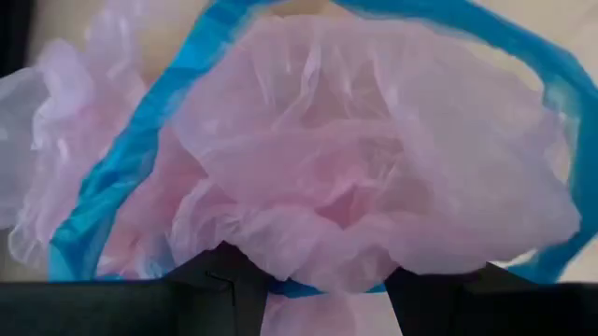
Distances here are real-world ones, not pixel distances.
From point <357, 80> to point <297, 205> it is 4.2 cm.
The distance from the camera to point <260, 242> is 7.9 cm.
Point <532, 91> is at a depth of 9.3 cm.
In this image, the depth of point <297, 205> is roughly 8.8 cm.
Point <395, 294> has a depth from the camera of 8.6 cm.
